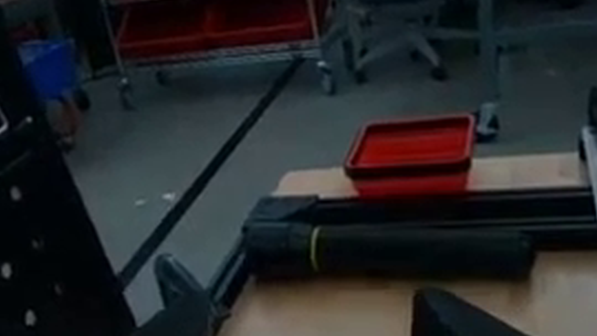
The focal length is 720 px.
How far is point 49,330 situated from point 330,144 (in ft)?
8.408

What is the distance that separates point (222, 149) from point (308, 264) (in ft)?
8.459

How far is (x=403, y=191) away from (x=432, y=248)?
4.56 inches

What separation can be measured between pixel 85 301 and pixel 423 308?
1.241ft

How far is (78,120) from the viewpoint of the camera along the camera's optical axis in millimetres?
3726

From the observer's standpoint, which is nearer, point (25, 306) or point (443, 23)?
point (25, 306)

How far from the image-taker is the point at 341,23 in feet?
12.027

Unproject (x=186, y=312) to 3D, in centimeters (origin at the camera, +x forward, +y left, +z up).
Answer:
(9.3, 1.5, -1.9)

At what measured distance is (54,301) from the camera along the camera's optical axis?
16.30 inches

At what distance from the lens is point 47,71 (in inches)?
128.83

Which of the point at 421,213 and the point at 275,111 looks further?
the point at 275,111

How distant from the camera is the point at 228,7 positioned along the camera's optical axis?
367.7cm

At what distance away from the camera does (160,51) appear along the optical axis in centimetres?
373.6

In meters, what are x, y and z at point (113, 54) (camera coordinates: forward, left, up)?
(3.882, 1.014, 0.621)

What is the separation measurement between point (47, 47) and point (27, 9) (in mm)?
474

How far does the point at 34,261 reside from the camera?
402 millimetres

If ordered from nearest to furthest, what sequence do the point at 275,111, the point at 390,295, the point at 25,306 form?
the point at 25,306 → the point at 390,295 → the point at 275,111

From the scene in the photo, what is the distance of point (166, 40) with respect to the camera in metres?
3.714

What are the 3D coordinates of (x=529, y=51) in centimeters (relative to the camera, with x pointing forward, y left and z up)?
(344.7, -107.2, 53.9)

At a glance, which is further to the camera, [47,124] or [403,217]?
[403,217]

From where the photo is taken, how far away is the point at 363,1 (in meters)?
3.520

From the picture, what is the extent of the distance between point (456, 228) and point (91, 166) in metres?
2.901

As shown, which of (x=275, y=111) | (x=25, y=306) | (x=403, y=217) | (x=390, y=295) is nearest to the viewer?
(x=25, y=306)
